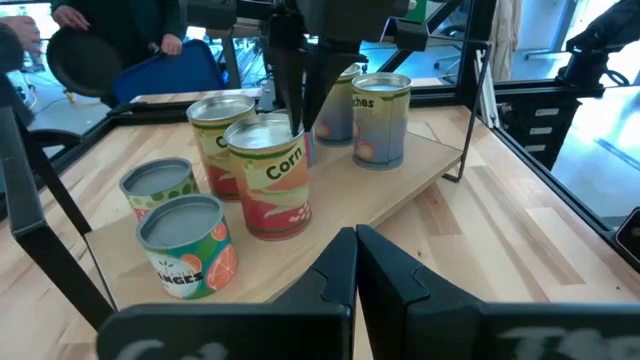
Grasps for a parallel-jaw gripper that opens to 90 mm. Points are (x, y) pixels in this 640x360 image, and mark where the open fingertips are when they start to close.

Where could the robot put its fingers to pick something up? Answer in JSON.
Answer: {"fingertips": [[143, 262], [241, 240]]}

